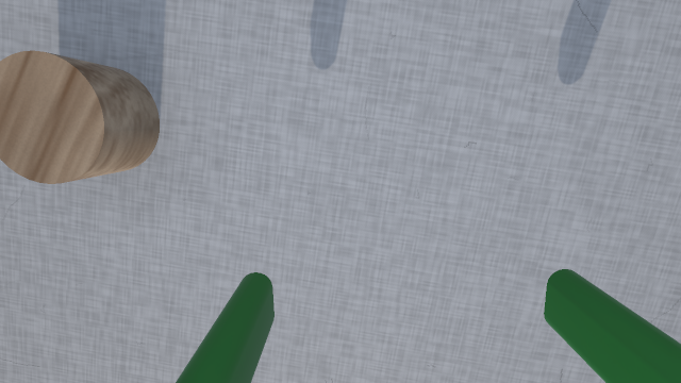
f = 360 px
Question: What's the distance to point [410, 17] from the camera position?
Answer: 14.3 cm

Question: Between point [619, 246] and the cylinder at pixel [72, 118], how far is it?
Answer: 22.1 cm

Question: How much more depth does point [469, 199] have than the cylinder at pixel [72, 118]?
Answer: 3.0 cm

